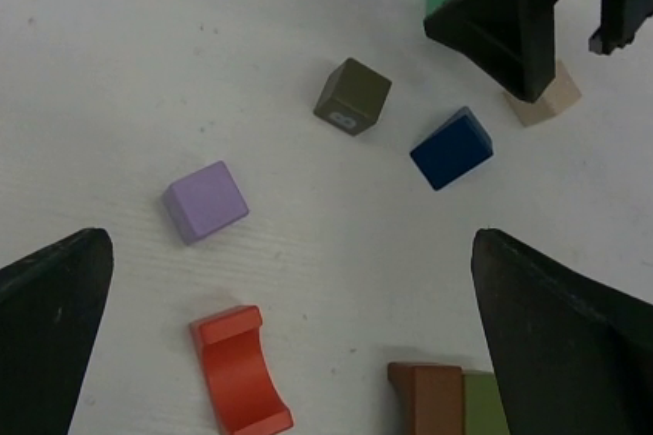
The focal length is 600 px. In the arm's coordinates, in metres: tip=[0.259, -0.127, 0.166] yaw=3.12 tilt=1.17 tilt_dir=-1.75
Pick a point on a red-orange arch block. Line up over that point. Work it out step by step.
Red-orange arch block: at (252, 414)
Going straight down, the gripper lands at: (184, 315)
Error right in the picture ≈ 0.031 m
Error up in the picture ≈ -0.045 m
Picture right, in the arm's axes = (cos(yaw), sin(yaw)) = (cos(3.12), sin(3.12)) = (-1.000, 0.022)
Picture up, in the arm's axes = (-sin(yaw), cos(yaw)) = (-0.022, -1.000)
Move = error right × picture right + error up × picture up = 0.031 × (-1.000, 0.022) + (-0.045) × (-0.022, -1.000) = (-0.030, 0.046) m
Goal = tip + move = (0.259, -0.127) + (-0.030, 0.046) = (0.229, -0.081) m
Length of the move = √((-0.030)² + 0.046²) = 0.055 m
Lined up already (within 0.02 m)? 0.055 ≥ 0.02, so no
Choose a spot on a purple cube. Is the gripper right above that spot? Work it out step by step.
Purple cube: at (204, 202)
Going straight down, the gripper lands at: (184, 315)
Error right in the picture ≈ 0.002 m
Error up in the picture ≈ 0.050 m
Picture right, in the arm's axes = (cos(yaw), sin(yaw)) = (cos(3.12), sin(3.12)) = (-1.000, 0.022)
Picture up, in the arm's axes = (-sin(yaw), cos(yaw)) = (-0.022, -1.000)
Move = error right × picture right + error up × picture up = 0.002 × (-1.000, 0.022) + 0.050 × (-0.022, -1.000) = (-0.003, -0.050) m
Goal = tip + move = (0.259, -0.127) + (-0.003, -0.050) = (0.256, -0.177) m
Length of the move = √((-0.003)² + (-0.050)²) = 0.050 m
Lined up (within 0.02 m)? 0.050 ≥ 0.02, so no
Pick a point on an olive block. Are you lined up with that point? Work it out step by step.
Olive block: at (485, 423)
Going straight down, the gripper lands at: (184, 315)
Error right in the picture ≈ 0.154 m
Error up in the picture ≈ -0.054 m
Picture right, in the arm's axes = (cos(yaw), sin(yaw)) = (cos(3.12), sin(3.12)) = (-1.000, 0.022)
Picture up, in the arm's axes = (-sin(yaw), cos(yaw)) = (-0.022, -1.000)
Move = error right × picture right + error up × picture up = 0.154 × (-1.000, 0.022) + (-0.054) × (-0.022, -1.000) = (-0.153, 0.057) m
Goal = tip + move = (0.259, -0.127) + (-0.153, 0.057) = (0.106, -0.070) m
Length of the move = √((-0.153)² + 0.057²) = 0.163 m
Lined up (within 0.02 m)? 0.163 ≥ 0.02, so no
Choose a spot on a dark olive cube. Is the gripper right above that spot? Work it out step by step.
Dark olive cube: at (355, 94)
Going straight down, the gripper lands at: (184, 315)
Error right in the picture ≈ 0.079 m
Error up in the picture ≈ 0.117 m
Picture right, in the arm's axes = (cos(yaw), sin(yaw)) = (cos(3.12), sin(3.12)) = (-1.000, 0.022)
Picture up, in the arm's axes = (-sin(yaw), cos(yaw)) = (-0.022, -1.000)
Move = error right × picture right + error up × picture up = 0.079 × (-1.000, 0.022) + 0.117 × (-0.022, -1.000) = (-0.082, -0.115) m
Goal = tip + move = (0.259, -0.127) + (-0.082, -0.115) = (0.177, -0.242) m
Length of the move = √((-0.082)² + (-0.115)²) = 0.141 m
Lined up (within 0.02 m)? 0.141 ≥ 0.02, so no
